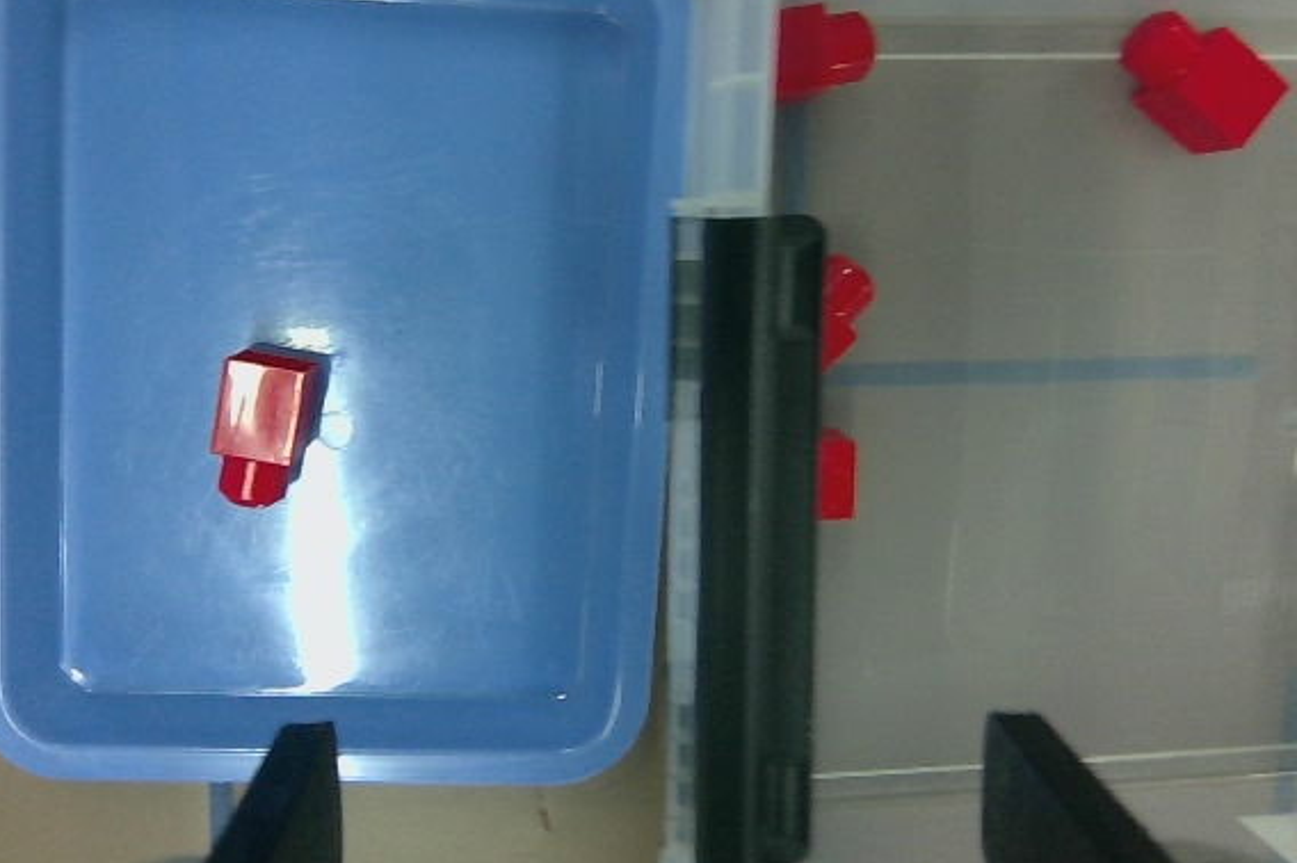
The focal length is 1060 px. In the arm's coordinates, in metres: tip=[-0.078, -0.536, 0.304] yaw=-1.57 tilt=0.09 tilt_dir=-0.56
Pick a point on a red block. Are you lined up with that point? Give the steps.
Red block: at (1209, 87)
Spot straight below the gripper: (576, 474)
Offset right in the image ≈ 0.247 m
Offset up in the image ≈ 0.149 m
Image right, in the arm's axes = (cos(yaw), sin(yaw)) = (cos(-1.57), sin(-1.57)) = (0.001, -1.000)
Image up, in the arm's axes = (-sin(yaw), cos(yaw)) = (1.000, 0.001)
Move = offset right × image right + offset up × image up = 0.247 × (0.001, -1.000) + 0.149 × (1.000, 0.001) = (0.149, -0.247) m
New position = tip + move = (-0.078, -0.536) + (0.149, -0.247) = (0.071, -0.783) m
Distance to move = √(0.149² + (-0.247)²) = 0.288 m
Lined up (within 0.02 m)? 0.288 ≥ 0.02, so no
